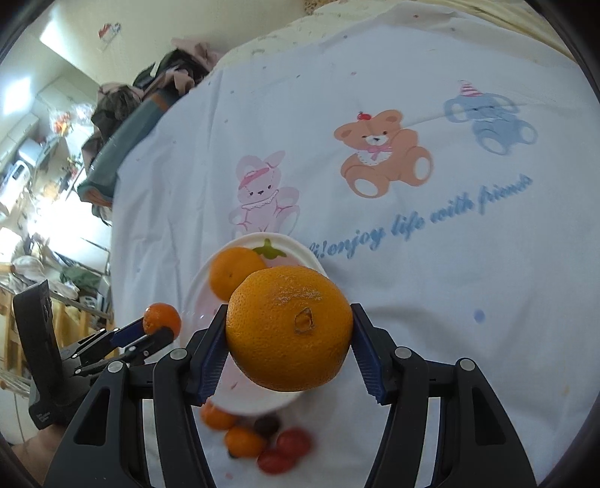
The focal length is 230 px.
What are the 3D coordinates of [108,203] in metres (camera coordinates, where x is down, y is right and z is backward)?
(-0.107, -0.419, -0.402)

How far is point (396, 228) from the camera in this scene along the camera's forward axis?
196 millimetres

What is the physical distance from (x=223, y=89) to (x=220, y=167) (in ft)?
0.998

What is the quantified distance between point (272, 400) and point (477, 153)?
12.50 inches

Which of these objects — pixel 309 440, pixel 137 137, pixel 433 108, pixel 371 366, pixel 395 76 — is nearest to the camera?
pixel 371 366

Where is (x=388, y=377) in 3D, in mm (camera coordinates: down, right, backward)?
(42, 32, -62)

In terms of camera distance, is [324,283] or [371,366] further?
[324,283]

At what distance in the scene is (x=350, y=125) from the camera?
0.876 feet

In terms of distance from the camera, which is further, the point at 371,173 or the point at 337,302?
the point at 371,173

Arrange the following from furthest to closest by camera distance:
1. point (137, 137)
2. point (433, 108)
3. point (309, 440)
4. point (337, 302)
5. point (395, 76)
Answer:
1. point (137, 137)
2. point (395, 76)
3. point (433, 108)
4. point (309, 440)
5. point (337, 302)

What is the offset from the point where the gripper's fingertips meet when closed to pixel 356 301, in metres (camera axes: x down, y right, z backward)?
(0.009, 0.057, -0.064)

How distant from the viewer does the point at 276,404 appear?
0.169m

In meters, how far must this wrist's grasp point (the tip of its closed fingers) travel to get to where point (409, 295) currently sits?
0.104

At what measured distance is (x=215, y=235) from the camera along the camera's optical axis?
0.317 m

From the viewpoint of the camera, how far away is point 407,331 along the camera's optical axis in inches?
6.29

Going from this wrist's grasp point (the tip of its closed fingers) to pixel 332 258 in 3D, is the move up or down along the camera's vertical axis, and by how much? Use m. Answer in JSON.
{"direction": "up", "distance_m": 0.028}

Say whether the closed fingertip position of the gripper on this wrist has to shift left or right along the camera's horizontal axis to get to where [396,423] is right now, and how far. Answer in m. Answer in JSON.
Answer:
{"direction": "right", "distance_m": 0.026}

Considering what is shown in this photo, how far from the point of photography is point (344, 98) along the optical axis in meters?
0.291

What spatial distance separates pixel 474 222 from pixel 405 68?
0.952 feet

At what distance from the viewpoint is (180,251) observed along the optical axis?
34.0 centimetres

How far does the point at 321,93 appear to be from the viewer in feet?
1.057

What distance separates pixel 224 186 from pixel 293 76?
29.3cm

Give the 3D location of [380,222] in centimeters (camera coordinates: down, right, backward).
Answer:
(-2.5, 8.4, -20.7)

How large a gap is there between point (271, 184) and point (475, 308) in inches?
10.77

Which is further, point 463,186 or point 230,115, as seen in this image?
point 230,115

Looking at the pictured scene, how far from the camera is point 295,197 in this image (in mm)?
273

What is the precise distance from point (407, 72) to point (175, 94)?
31.22 inches
